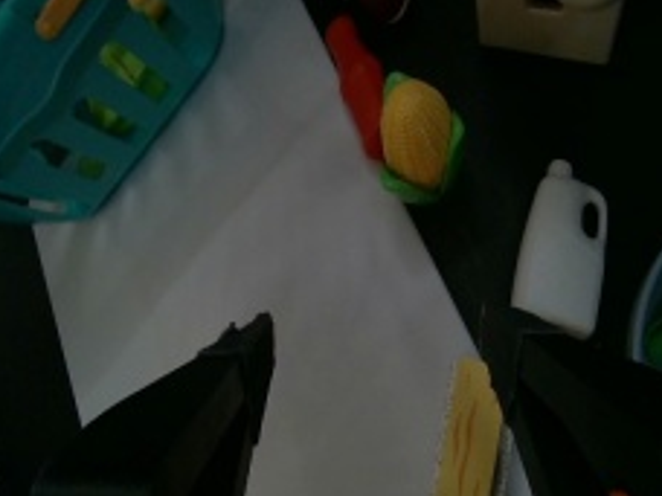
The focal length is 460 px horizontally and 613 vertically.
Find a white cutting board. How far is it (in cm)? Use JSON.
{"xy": [259, 297], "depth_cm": 32.4}
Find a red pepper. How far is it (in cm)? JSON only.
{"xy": [355, 68], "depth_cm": 29.5}
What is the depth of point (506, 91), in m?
0.299
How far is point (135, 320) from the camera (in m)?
0.353
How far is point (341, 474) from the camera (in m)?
0.289
